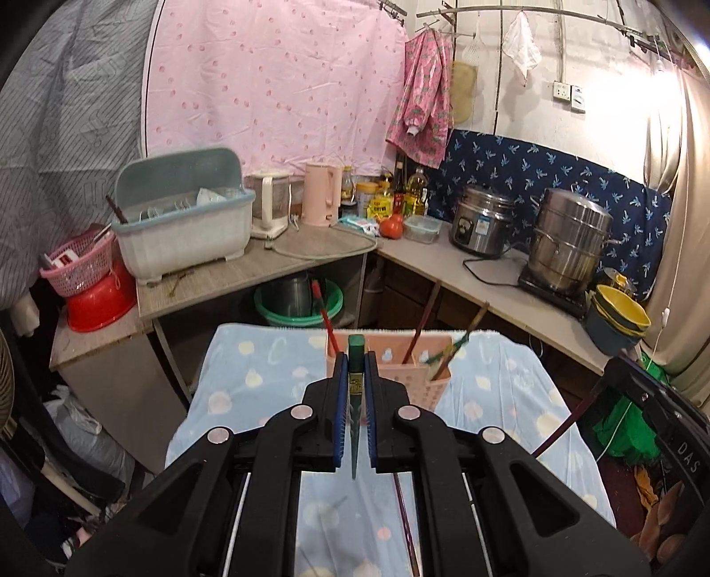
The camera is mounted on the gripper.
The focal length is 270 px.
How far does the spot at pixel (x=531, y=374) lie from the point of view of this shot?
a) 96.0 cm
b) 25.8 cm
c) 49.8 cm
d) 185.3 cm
c)
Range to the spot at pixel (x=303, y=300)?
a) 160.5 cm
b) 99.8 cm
b)
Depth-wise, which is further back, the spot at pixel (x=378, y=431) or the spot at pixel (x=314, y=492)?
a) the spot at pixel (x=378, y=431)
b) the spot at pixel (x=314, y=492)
b)
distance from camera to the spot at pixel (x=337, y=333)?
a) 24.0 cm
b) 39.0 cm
b)
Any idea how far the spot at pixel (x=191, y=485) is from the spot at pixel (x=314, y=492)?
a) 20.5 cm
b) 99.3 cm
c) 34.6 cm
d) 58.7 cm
c)
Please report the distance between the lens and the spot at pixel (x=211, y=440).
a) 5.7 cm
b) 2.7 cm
a)
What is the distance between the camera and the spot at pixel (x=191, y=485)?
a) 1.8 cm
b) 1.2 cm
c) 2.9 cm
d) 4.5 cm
d)
